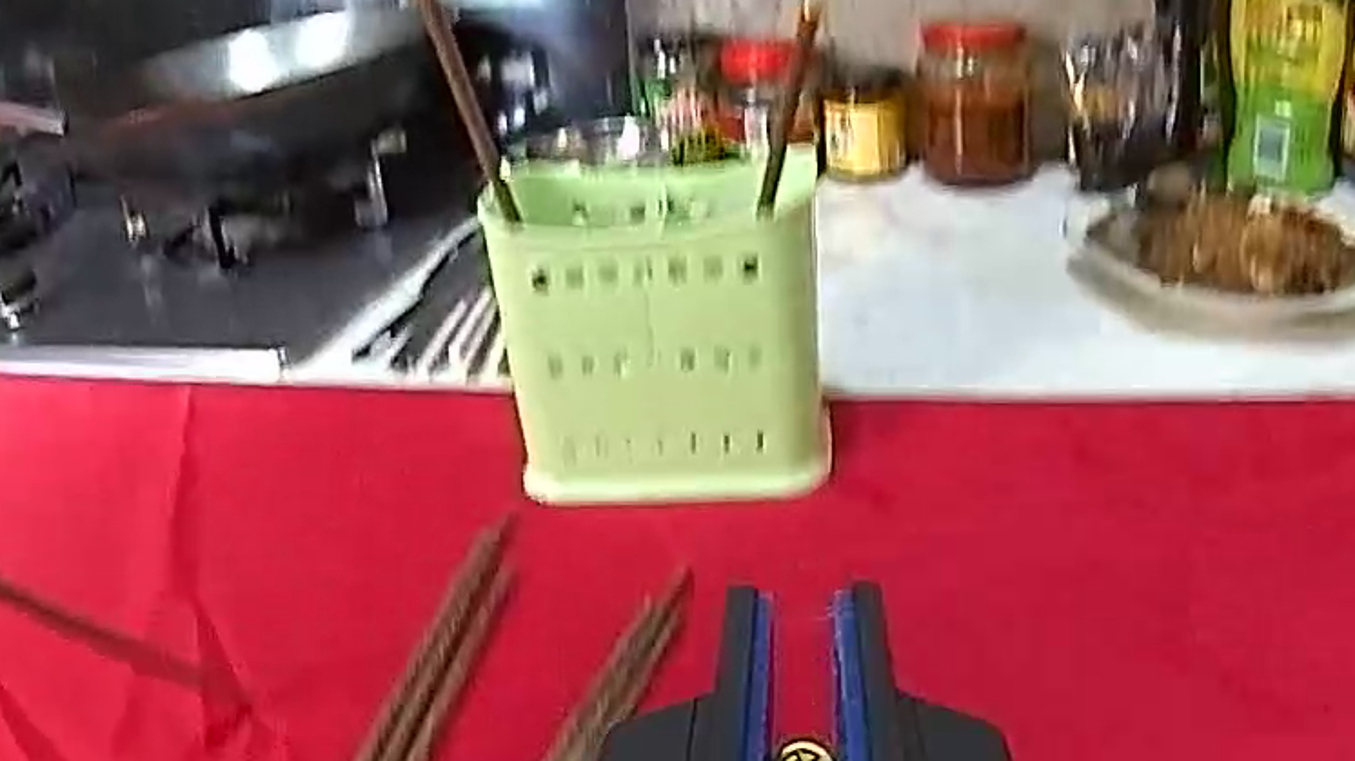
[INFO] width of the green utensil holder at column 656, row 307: 13.4 cm.
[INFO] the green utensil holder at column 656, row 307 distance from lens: 46.2 cm.
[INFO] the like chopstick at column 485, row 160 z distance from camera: 42.1 cm.
